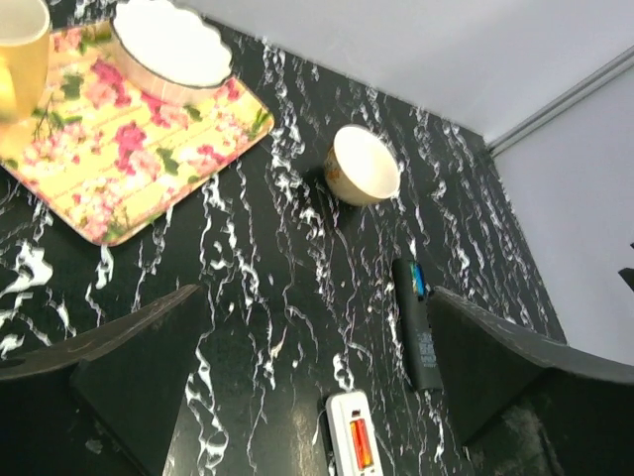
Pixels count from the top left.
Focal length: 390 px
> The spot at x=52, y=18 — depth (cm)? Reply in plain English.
Relative to the camera, the spot at x=52, y=18 sits at a depth of 42.2 cm.
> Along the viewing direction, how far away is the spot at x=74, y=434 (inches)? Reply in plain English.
The spot at x=74, y=434 sits 2.8 in from the camera.
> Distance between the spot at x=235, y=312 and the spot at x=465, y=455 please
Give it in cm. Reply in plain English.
The actual distance between the spot at x=235, y=312 and the spot at x=465, y=455 is close to 31.3 cm.
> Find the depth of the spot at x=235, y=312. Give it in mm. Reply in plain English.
The spot at x=235, y=312 sits 397 mm from the camera.
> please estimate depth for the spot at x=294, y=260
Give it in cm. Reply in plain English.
The spot at x=294, y=260 has a depth from the camera of 46.7 cm.
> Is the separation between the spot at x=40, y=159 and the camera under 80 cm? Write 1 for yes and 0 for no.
1
